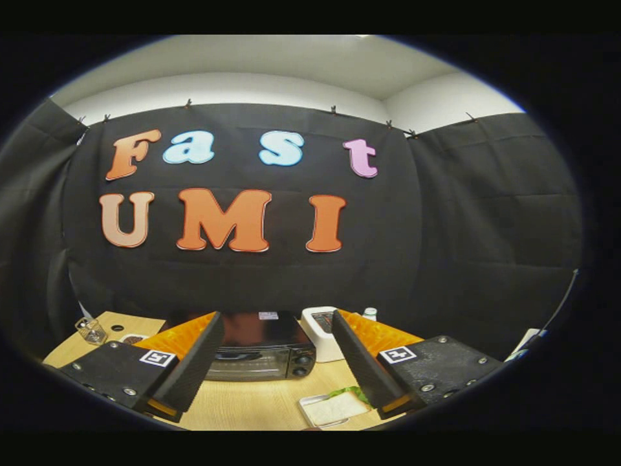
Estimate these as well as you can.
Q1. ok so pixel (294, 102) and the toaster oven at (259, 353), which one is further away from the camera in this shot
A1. Pixel (294, 102), I'd say.

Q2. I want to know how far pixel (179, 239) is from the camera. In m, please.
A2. Depth: 0.704 meters.

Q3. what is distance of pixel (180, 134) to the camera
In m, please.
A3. 0.680 meters from the camera.

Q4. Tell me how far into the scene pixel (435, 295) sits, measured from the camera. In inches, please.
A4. That's 35.1 inches.

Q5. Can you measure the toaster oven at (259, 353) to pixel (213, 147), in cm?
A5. Roughly 82.3 centimeters in a straight line.

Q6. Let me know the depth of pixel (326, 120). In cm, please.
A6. About 86.3 centimeters.

